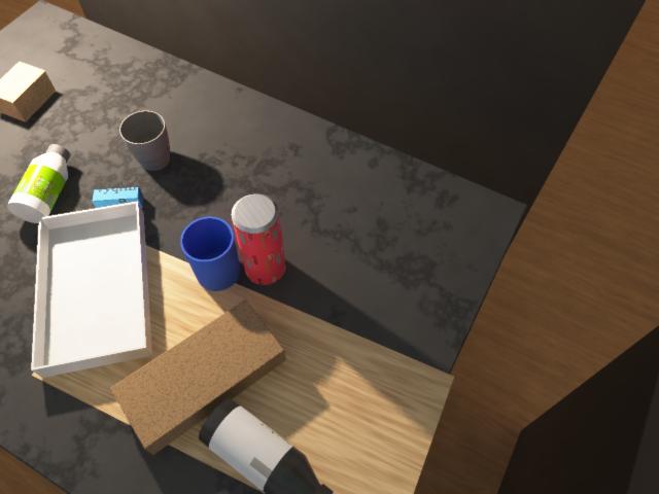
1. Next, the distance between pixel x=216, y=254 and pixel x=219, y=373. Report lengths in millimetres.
177
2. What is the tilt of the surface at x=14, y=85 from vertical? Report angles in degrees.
90
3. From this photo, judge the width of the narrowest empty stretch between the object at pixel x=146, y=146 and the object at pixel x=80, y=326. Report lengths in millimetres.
68
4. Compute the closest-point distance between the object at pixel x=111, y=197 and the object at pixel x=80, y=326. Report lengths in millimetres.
9
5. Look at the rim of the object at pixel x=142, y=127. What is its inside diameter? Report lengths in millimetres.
59
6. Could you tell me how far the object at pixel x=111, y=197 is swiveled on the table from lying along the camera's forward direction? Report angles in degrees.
84
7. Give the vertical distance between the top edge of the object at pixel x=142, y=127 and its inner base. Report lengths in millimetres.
63
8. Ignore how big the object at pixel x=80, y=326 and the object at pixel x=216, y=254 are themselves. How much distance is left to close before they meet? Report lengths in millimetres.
61
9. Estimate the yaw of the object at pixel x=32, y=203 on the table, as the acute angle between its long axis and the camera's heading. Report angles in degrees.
9
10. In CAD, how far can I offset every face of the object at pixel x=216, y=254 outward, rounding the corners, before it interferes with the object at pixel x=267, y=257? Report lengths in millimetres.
4
